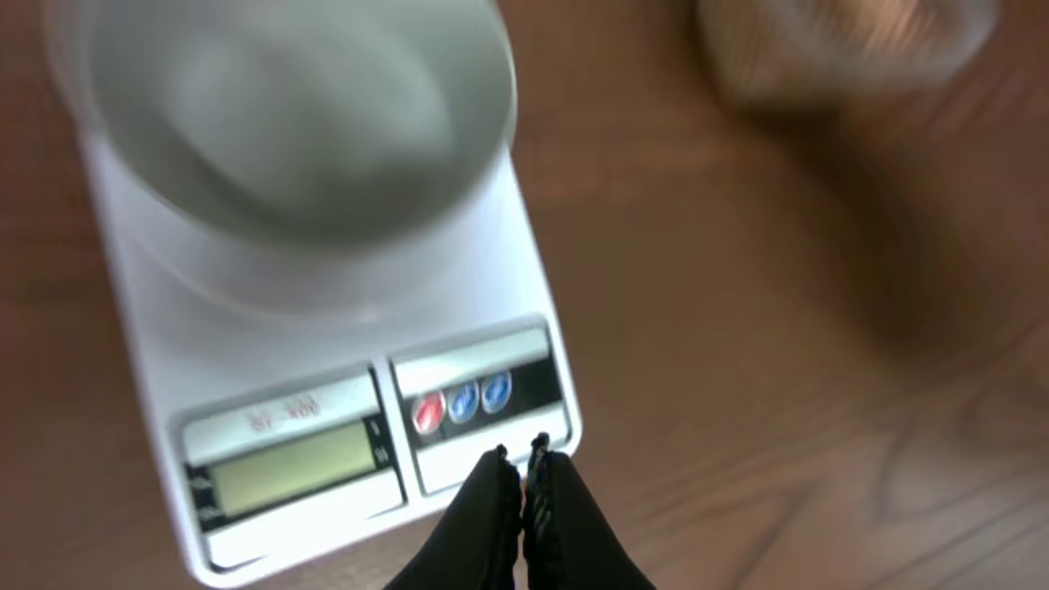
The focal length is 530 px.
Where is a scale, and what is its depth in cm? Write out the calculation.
Pixel: (336, 376)
Opposite edges: (135, 366), (543, 270)
Span in the image = sqrt((543 - 135)^2 + (366 - 270)^2) = 419 px
Actual span: about 15.4 cm
Distance = focal length * actual span / span in the image = 530 * 15.4 / 419 = 19.5 cm
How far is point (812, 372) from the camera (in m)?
0.309
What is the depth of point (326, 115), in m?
0.199
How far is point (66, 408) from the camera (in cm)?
18.4
